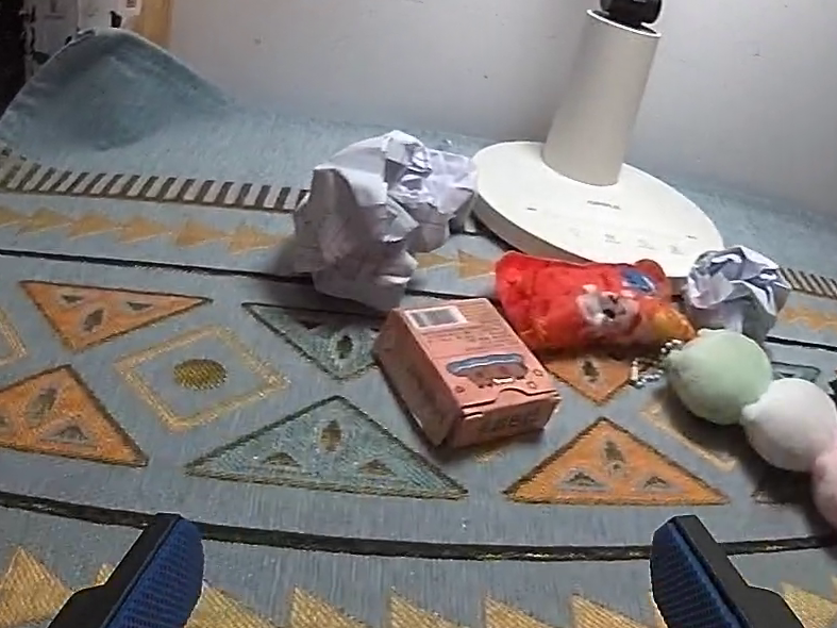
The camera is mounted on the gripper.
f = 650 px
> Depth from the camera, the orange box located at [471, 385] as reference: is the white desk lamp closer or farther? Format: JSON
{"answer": "farther"}
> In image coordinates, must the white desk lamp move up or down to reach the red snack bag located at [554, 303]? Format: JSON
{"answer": "down"}
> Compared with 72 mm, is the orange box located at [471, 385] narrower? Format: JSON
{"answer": true}
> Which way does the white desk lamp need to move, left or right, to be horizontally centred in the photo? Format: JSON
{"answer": "left"}
